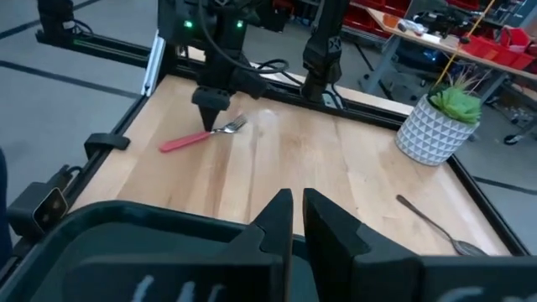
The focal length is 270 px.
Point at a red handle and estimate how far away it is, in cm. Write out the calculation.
Position in the image: (176, 143)
Endpoints: (159, 149), (209, 132)
Apparent span = √((209 − 159)² + (149 − 132)²) = 53 px
True span ≈ 9.6 cm
Distance = focal length × true span / apparent span = 270 × 9.6 / 53 = 48.9 cm
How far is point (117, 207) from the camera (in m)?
0.333
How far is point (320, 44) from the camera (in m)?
0.599
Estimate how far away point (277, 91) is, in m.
0.662
